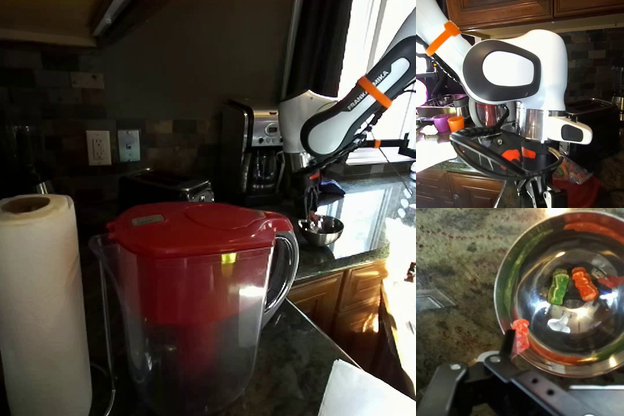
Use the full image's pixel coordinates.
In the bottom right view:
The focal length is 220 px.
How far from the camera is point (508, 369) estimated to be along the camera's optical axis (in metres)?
0.11

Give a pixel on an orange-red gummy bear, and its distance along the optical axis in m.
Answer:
(585, 284), 0.197 m

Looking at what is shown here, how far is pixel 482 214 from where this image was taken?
23.5cm

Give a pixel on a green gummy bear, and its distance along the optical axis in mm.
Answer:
[558, 287], 202 mm

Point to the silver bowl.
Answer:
(610, 326)

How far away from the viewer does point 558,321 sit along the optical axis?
0.21m

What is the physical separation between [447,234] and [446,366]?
0.18m

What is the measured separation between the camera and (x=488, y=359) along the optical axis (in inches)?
4.55

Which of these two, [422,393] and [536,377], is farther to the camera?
[422,393]

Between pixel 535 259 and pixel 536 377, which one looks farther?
pixel 535 259

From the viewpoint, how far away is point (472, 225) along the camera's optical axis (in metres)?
0.24

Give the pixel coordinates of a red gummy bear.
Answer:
(521, 335)

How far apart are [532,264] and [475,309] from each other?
0.09 metres

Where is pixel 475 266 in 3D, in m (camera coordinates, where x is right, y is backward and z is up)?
(-0.047, -0.243, 0.049)

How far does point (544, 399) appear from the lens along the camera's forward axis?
8.0 centimetres

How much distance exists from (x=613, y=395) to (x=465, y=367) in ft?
0.23

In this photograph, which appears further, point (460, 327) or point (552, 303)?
point (460, 327)

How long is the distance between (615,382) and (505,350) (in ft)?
0.48

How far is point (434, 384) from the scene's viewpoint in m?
0.10

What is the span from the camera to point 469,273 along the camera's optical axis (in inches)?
9.68

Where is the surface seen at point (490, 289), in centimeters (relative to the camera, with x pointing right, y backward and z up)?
(-3.1, -24.2, 2.4)
